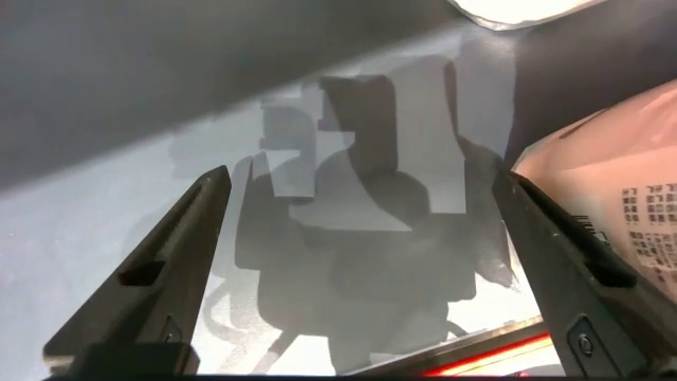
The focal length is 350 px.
**For the log: distance between the spot at column 457, row 199 and the flat grey metal shelf at column 106, row 181 in cm? A rough figure will do. Tell me briefly.**
~17 centimetres

**Checking: how far is the flat grey metal shelf at column 106, row 181 from my camera right now in cm? A rough figure will do. Answer in a sentence.**
Its depth is about 17 centimetres.

**How far away does the spot at column 354, row 135 sit from the point where this was shot in cm? A rough figure will do. Answer in a sentence.**
The depth is 16 centimetres.

